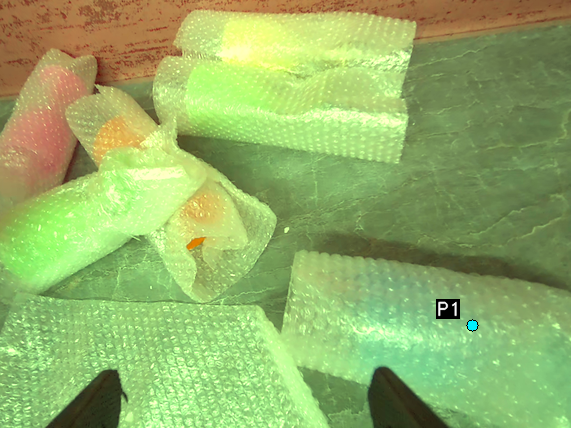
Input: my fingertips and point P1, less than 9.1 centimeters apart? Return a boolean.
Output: False
